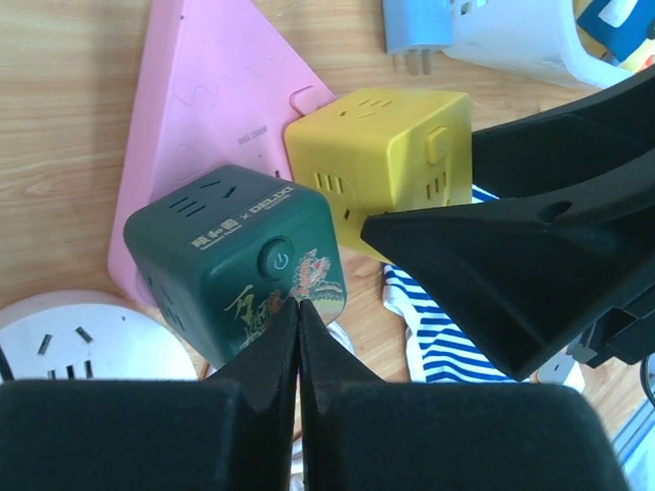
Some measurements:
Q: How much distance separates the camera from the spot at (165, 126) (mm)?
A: 162 mm.
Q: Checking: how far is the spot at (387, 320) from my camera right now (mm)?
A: 314 mm.
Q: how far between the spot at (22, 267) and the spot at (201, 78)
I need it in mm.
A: 106 mm.
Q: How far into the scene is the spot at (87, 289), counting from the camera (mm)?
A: 188 mm.
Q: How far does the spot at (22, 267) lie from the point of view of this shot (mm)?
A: 172 mm.
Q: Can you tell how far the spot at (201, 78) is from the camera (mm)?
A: 167 mm.
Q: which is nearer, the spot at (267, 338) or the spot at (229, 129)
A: The spot at (267, 338).
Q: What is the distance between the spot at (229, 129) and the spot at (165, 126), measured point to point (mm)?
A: 28 mm.
